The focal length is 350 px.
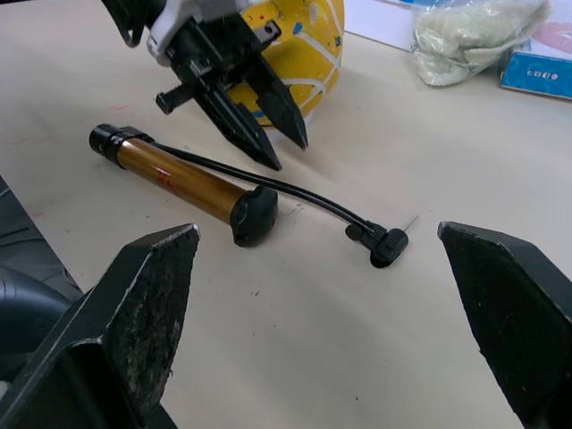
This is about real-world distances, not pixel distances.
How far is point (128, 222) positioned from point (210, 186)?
0.237 ft

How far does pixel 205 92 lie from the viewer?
233mm

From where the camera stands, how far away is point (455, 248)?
96mm

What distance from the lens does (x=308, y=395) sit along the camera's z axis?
0.186 meters

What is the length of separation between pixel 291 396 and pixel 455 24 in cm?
45.1

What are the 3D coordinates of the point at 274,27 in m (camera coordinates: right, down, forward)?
(-0.007, -0.129, 0.246)

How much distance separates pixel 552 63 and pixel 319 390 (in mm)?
452

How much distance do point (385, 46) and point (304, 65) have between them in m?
0.321

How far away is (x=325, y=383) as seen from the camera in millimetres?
190

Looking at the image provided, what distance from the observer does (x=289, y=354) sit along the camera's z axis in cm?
20.1

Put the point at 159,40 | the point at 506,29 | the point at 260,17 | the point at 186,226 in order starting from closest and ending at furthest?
the point at 186,226
the point at 159,40
the point at 260,17
the point at 506,29

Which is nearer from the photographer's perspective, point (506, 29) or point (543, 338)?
point (543, 338)

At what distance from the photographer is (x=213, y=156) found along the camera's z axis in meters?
0.329

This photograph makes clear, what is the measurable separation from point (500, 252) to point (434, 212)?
22.2cm

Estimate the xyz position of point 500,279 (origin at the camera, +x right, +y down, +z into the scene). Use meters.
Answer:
(0.046, 0.014, 0.075)

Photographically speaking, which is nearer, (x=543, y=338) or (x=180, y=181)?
(x=543, y=338)

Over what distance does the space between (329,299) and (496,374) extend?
153 mm

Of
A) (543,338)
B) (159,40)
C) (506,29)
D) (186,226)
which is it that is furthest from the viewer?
(506,29)

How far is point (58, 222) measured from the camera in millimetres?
269

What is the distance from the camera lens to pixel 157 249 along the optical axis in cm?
7.4

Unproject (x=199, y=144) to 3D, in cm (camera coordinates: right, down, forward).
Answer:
(-8.2, -6.6, 34.2)

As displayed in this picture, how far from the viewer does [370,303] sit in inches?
8.84

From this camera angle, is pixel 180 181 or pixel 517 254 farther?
pixel 180 181
